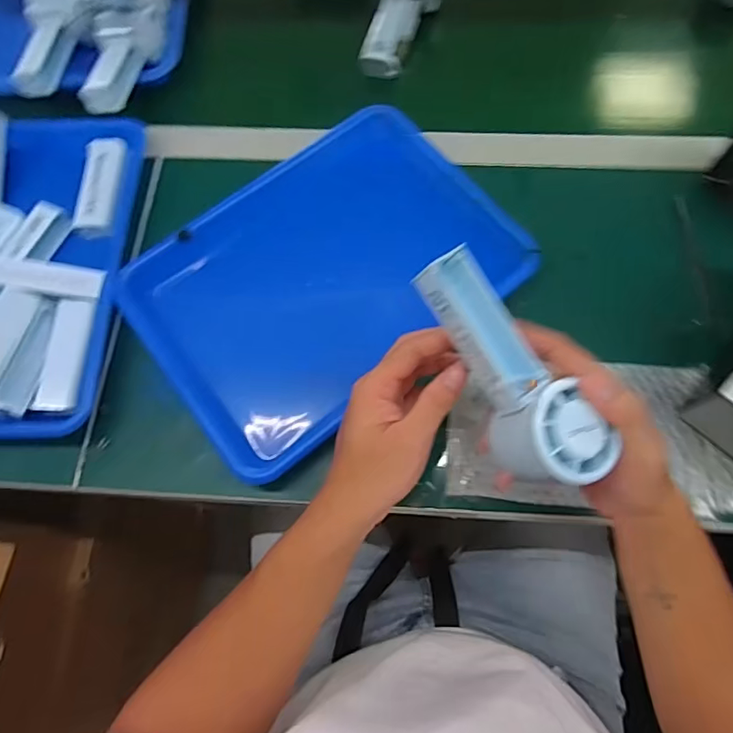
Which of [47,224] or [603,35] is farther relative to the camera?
[603,35]

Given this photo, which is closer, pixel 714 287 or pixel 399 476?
pixel 399 476

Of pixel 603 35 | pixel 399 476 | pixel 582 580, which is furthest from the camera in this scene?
pixel 603 35

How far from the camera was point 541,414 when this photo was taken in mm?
277

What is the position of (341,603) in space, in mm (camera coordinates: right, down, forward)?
(-23, 240, 552)

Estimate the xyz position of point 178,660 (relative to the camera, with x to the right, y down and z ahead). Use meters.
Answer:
(-0.119, 0.188, 0.358)

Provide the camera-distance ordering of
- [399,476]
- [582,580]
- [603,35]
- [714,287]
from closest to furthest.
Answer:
[399,476], [714,287], [582,580], [603,35]

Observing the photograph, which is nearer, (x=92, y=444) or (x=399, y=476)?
(x=399, y=476)

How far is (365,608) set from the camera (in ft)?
1.768

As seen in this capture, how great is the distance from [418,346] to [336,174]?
26.8 centimetres

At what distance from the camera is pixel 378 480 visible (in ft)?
1.090

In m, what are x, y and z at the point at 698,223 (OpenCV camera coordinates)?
(0.328, -0.141, 0.488)

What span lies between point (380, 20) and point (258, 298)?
1.151ft

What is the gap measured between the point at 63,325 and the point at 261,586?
0.308 m

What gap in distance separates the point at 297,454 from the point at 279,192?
0.262 meters

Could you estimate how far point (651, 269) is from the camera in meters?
0.505

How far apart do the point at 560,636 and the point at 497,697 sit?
0.214 metres

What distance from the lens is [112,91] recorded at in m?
0.548

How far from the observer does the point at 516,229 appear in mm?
483

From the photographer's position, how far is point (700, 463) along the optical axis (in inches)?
16.69

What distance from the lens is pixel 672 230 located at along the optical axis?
1.614 feet

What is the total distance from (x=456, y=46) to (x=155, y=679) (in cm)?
85.9

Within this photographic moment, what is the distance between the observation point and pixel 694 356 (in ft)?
1.521
